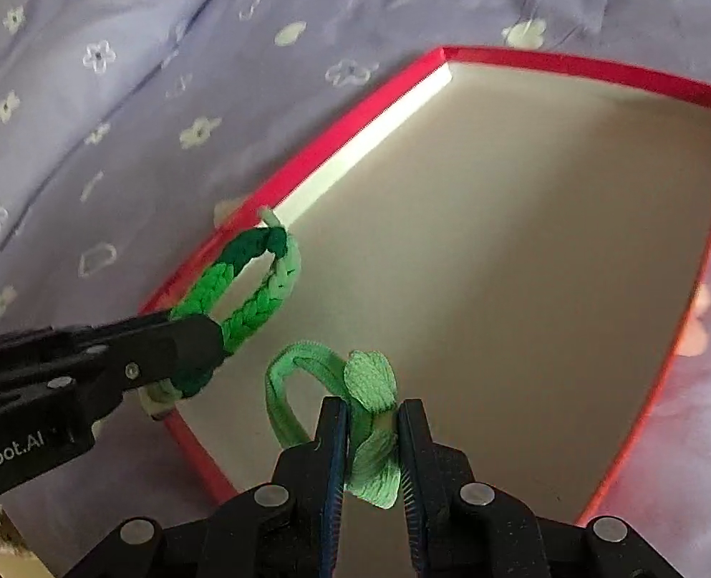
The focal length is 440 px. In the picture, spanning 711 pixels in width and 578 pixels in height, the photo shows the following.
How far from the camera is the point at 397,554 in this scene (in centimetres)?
12.2

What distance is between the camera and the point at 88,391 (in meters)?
0.10

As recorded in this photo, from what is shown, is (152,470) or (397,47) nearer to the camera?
(152,470)

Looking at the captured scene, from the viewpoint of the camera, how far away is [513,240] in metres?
0.18

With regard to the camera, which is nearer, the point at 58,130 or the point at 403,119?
the point at 403,119

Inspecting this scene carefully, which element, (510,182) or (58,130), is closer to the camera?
(510,182)

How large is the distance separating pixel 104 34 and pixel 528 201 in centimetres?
56.9

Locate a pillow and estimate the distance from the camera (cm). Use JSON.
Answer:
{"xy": [71, 19], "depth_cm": 43.5}

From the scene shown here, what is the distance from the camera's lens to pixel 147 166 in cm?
36.3

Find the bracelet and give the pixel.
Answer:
(243, 292)

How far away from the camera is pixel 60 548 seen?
0.15 m

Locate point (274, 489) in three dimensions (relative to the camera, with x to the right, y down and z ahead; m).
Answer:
(-0.016, 0.039, 0.079)

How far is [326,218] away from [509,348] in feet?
0.43

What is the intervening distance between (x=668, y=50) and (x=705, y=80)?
0.04 meters

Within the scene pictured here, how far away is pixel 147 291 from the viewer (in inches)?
10.05

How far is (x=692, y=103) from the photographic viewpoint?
0.17 m

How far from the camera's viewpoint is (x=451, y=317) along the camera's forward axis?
173mm

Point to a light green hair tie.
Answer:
(369,389)

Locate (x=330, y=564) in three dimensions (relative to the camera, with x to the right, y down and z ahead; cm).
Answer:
(-0.5, 4.9, 6.8)

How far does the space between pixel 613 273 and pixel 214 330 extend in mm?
154
